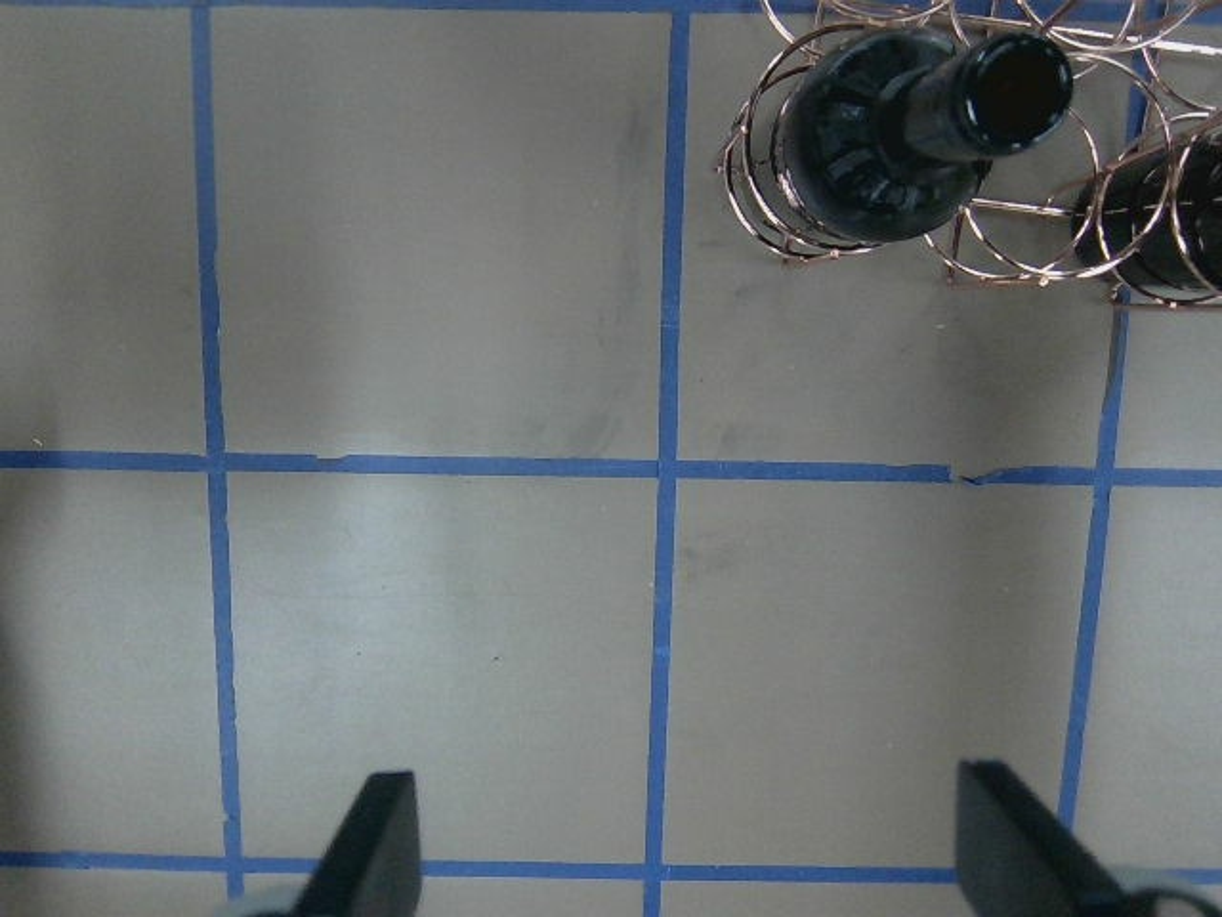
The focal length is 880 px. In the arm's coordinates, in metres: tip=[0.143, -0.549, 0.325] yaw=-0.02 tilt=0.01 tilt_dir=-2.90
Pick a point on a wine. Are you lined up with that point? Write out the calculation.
Wine: at (892, 128)
Spot straight below the gripper: (644, 509)
Error right in the picture ~ 0.071 m
Error up in the picture ~ 0.145 m
Picture right, in the arm's axes = (cos(yaw), sin(yaw)) = (cos(-0.02), sin(-0.02)) = (1.000, -0.020)
Picture up, in the arm's axes = (-sin(yaw), cos(yaw)) = (0.020, 1.000)
Move = error right * picture right + error up * picture up = 0.071 * (1.000, -0.020) + 0.145 * (0.020, 1.000) = (0.074, 0.144) m
Target = tip + move = (0.143, -0.549) + (0.074, 0.144) = (0.217, -0.405) m
Distance to move = sqrt(0.074**2 + 0.144**2) = 0.162 m
Lined up (within 0.02 m)? 0.162 >= 0.02, so no
